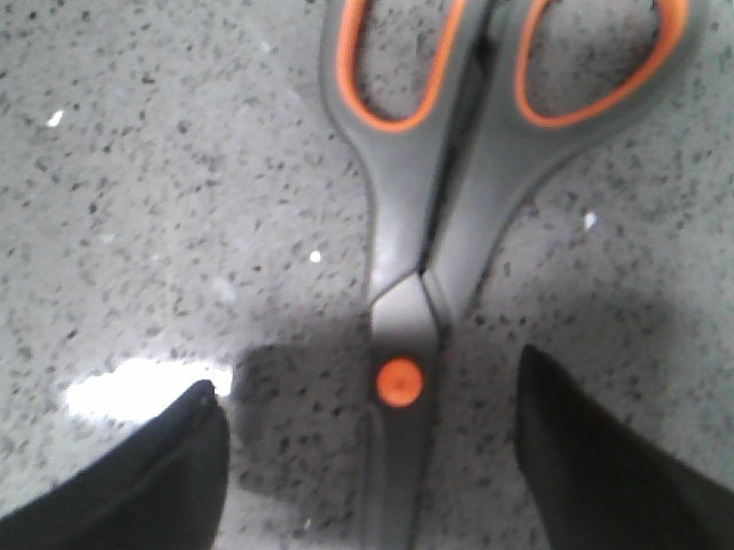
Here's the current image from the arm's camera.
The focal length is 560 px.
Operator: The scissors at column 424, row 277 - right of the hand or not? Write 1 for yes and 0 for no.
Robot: 1
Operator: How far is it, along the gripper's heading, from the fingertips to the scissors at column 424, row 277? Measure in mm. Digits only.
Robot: 17
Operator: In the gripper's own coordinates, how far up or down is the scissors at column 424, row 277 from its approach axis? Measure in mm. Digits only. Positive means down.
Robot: -24
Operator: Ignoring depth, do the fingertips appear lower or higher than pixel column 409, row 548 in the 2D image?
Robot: higher
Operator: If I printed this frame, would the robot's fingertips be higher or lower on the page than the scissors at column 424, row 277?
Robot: lower
